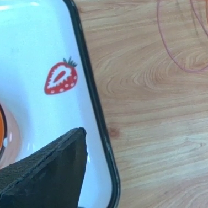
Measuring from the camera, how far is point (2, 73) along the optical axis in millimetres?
387

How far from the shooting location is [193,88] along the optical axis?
1.321ft

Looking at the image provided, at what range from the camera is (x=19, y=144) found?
375mm

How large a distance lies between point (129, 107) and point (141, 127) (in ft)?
0.083

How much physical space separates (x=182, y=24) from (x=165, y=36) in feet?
0.089

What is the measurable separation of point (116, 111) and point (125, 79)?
0.037 metres

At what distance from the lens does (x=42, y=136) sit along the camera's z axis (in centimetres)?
37.9

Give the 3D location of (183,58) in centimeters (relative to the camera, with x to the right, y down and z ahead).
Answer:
(9.3, -5.3, 40.8)

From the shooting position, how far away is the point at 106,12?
410 mm

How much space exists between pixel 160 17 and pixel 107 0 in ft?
0.207

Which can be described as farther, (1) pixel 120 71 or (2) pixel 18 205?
(1) pixel 120 71

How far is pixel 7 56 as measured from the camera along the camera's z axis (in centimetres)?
39.0

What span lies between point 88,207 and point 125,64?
0.156m

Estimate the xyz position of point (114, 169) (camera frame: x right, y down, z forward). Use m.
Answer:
(0.012, 0.066, 0.367)

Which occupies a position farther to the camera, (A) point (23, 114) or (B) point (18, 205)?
(A) point (23, 114)

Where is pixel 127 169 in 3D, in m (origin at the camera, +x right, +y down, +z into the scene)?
(0.026, 0.069, 0.384)

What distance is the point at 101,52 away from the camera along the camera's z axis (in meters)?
0.402

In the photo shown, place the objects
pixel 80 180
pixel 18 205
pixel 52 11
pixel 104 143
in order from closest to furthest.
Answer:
pixel 18 205 < pixel 80 180 < pixel 104 143 < pixel 52 11

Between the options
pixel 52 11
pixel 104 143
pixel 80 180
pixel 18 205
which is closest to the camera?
pixel 18 205

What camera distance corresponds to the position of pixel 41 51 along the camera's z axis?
39.3cm

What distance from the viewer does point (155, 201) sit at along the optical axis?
1.247 feet

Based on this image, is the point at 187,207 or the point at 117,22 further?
the point at 117,22

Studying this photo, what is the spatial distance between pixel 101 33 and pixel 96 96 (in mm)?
76
